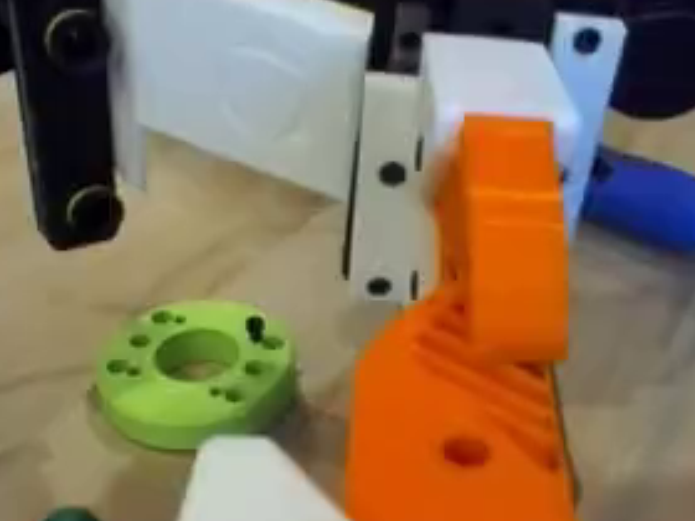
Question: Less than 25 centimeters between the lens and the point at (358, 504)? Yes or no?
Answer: yes

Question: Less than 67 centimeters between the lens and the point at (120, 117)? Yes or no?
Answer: yes

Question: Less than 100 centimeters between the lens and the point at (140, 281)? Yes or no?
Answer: yes

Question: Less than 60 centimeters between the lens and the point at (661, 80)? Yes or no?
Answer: yes

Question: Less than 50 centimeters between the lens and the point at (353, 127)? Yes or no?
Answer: yes

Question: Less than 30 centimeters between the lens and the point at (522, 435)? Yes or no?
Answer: yes

